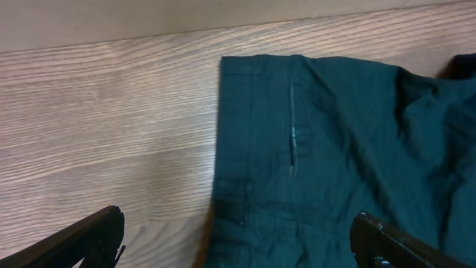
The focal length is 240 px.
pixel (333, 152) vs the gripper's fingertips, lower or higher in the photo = Higher.
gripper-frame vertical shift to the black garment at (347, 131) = Down: 7.3 centimeters.
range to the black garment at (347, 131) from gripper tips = 29.0 centimeters.
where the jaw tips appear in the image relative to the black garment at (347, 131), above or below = Below.
